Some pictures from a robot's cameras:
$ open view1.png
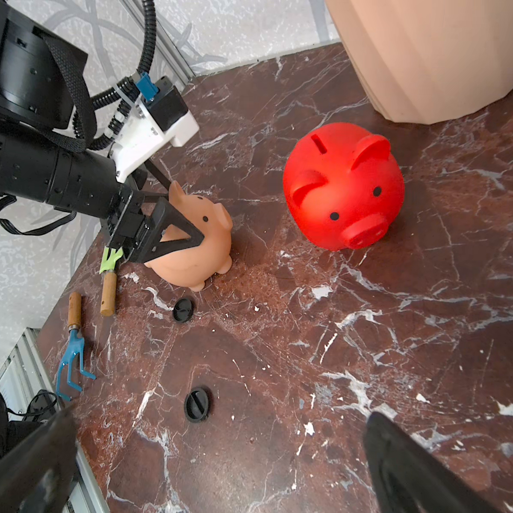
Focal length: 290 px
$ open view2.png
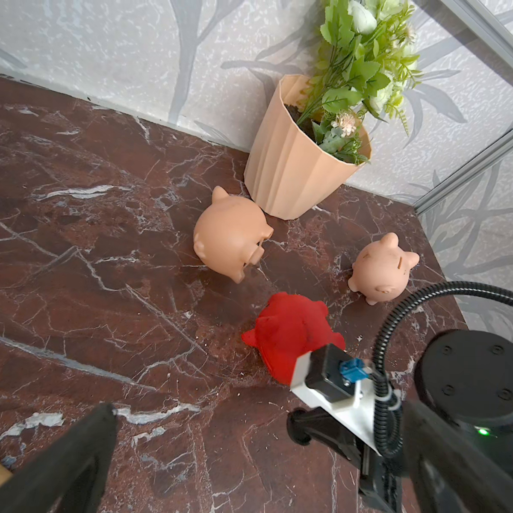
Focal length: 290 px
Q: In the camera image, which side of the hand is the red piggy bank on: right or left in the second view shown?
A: right
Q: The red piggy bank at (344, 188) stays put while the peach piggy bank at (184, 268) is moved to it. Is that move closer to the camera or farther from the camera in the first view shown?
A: closer
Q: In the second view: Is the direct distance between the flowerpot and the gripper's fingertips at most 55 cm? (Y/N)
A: Y
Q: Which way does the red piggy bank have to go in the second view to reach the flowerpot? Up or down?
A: up
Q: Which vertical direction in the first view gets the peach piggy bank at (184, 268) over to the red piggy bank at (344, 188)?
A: up
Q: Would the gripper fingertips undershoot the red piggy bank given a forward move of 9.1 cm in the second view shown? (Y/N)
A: Y
